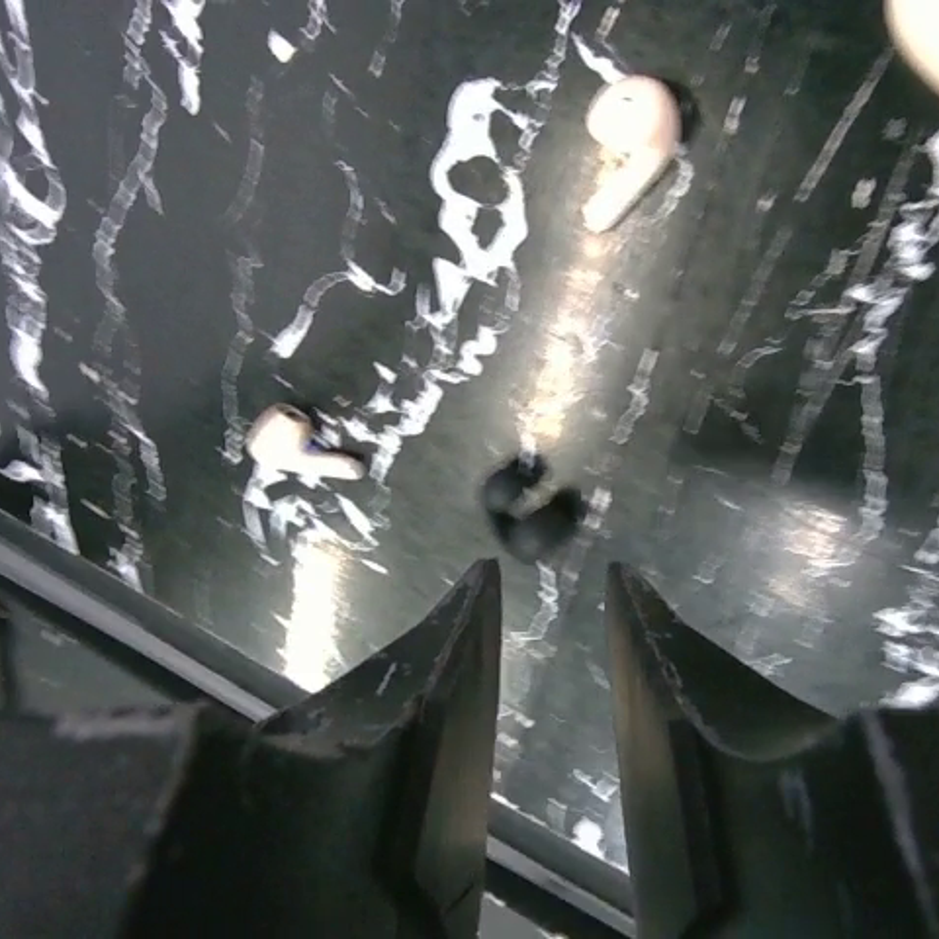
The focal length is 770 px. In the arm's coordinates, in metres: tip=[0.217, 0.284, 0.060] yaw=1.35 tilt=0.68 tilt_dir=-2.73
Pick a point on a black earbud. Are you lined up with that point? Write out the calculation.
Black earbud: pixel (535, 533)
Spot straight below the gripper: (636, 496)
Offset right in the image ≈ -0.023 m
Offset up in the image ≈ -0.010 m
Image right, in the arm's axes = (cos(yaw), sin(yaw)) = (cos(1.35), sin(1.35)) = (0.219, 0.976)
Image up, in the arm's axes = (-sin(yaw), cos(yaw)) = (-0.976, 0.219)
Move = offset right · image right + offset up · image up = -0.023 · (0.219, 0.976) + (-0.010) · (-0.976, 0.219) = (0.005, -0.025) m
Goal = tip + move = (0.217, 0.284) + (0.005, -0.025) = (0.222, 0.259) m
Length of the move = √(0.005² + (-0.025)²) = 0.025 m
Lined up (within 0.02 m)? 0.025 ≥ 0.02, so no
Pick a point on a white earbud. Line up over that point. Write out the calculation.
White earbud: pixel (634, 116)
Spot straight below the gripper: (636, 496)
Offset right in the image ≈ 0.004 m
Offset up in the image ≈ 0.085 m
Image right, in the arm's axes = (cos(yaw), sin(yaw)) = (cos(1.35), sin(1.35)) = (0.219, 0.976)
Image up, in the arm's axes = (-sin(yaw), cos(yaw)) = (-0.976, 0.219)
Move = offset right · image right + offset up · image up = 0.004 · (0.219, 0.976) + 0.085 · (-0.976, 0.219) = (-0.082, 0.023) m
Goal = tip + move = (0.217, 0.284) + (-0.082, 0.023) = (0.135, 0.307) m
Length of the move = √((-0.082)² + 0.023²) = 0.085 m
Already lined up (within 0.02 m)? 0.085 ≥ 0.02, so no
